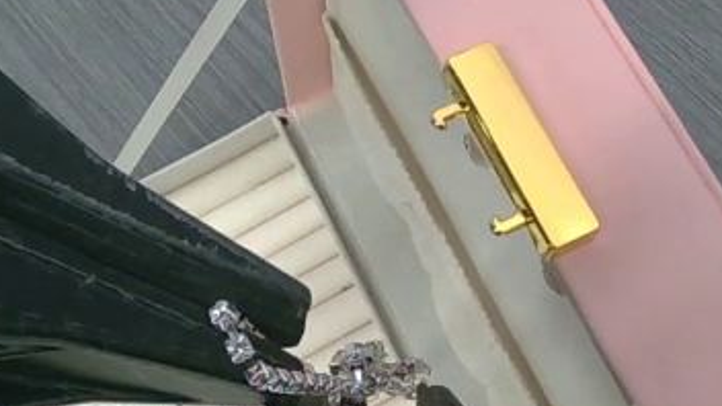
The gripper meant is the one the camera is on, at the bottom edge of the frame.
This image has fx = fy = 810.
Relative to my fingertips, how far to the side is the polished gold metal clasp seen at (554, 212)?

0.026 m to the right

